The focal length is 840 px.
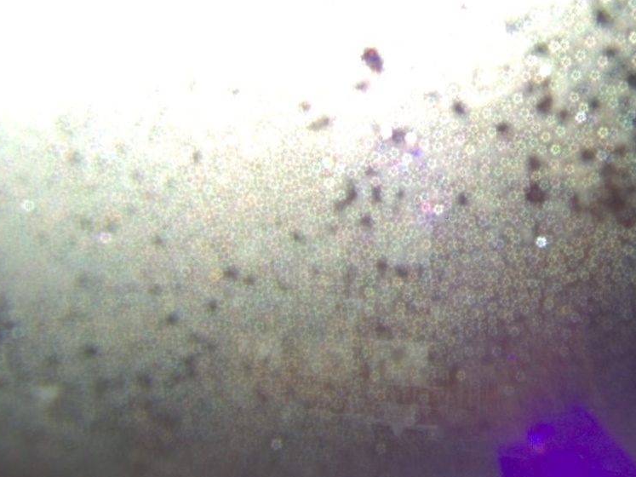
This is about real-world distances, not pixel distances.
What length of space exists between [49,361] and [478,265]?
6.61 meters

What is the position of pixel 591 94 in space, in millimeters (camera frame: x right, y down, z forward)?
(4820, -2477, 14293)

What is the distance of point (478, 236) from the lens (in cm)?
892

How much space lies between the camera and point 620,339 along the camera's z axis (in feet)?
37.9

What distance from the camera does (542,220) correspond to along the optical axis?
23119 millimetres

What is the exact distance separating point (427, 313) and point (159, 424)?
10.1 ft

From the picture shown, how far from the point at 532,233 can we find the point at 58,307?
13794 millimetres

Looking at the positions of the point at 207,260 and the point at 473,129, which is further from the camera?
the point at 473,129

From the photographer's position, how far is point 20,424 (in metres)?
9.62

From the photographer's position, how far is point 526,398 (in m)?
9.35

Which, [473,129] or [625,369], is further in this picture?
[473,129]

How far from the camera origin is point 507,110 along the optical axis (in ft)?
52.2

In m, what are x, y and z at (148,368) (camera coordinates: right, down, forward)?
(-1.77, 1.36, 9.44)

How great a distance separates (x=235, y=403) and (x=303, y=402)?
104cm

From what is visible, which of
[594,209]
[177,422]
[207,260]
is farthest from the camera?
[594,209]

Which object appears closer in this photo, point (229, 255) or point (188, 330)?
point (229, 255)

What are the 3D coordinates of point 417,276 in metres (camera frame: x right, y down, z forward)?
(1.10, 0.40, 9.09)

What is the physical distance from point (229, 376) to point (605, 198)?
1457 centimetres

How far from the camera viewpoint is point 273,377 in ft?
34.1

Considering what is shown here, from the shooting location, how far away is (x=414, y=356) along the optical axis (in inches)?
315

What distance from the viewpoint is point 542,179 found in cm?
2115

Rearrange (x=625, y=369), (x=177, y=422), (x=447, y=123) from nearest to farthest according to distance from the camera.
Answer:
(x=177, y=422)
(x=625, y=369)
(x=447, y=123)

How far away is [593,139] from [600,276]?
5978 millimetres
